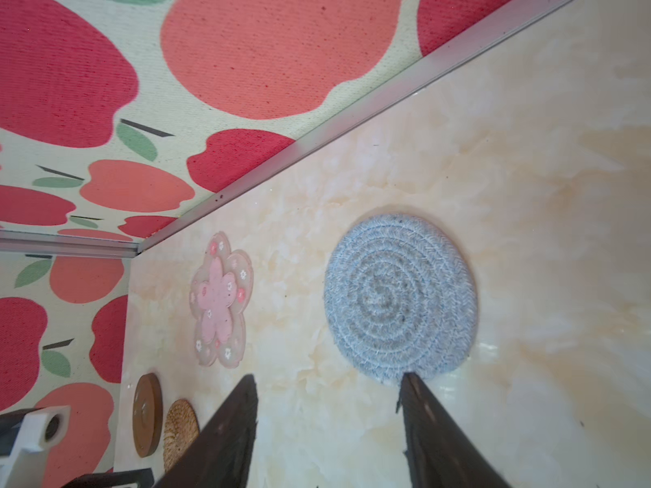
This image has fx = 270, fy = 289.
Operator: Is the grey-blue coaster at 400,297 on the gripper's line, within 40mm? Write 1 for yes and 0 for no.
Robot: 0
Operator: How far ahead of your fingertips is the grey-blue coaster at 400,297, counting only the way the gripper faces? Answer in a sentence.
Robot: The fingertips would draw even with the grey-blue coaster at 400,297 after a forward move of 76mm.
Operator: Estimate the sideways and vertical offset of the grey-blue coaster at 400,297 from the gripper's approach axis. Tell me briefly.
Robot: Shift 47mm to the right and 25mm down.
